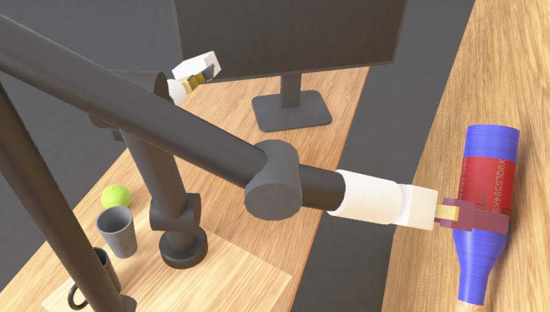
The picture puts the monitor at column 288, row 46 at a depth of 112.8cm.
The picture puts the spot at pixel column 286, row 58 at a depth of 115.1cm.
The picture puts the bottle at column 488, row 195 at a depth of 50.3cm.
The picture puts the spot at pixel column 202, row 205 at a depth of 101.7cm.
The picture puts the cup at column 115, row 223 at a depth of 90.2cm.
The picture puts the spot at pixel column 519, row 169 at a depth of 54.3cm.
